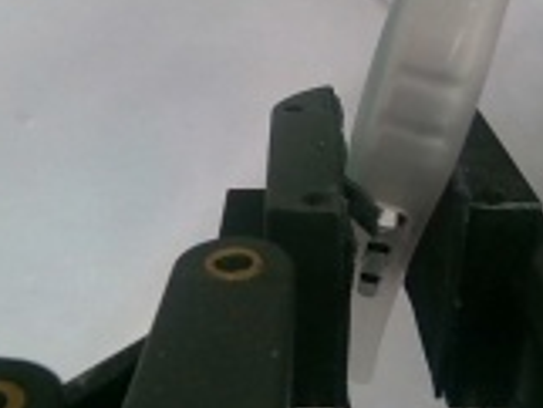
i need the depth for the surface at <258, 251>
7.7 cm

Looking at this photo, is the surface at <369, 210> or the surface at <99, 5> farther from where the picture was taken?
the surface at <99, 5>

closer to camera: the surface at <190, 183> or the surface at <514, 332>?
the surface at <514, 332>

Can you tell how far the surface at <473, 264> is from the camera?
7.9 cm

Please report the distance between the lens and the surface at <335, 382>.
8.3 cm

